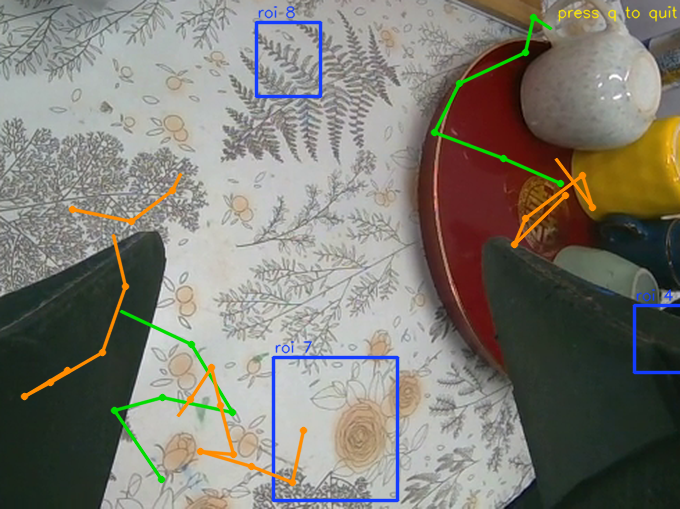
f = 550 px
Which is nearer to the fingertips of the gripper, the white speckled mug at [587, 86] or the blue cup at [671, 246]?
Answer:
white speckled mug
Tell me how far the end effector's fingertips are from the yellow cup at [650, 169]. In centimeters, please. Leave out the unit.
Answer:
39.5
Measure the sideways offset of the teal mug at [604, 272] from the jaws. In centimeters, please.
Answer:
right by 22.4
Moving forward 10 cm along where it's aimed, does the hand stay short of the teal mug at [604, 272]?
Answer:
yes
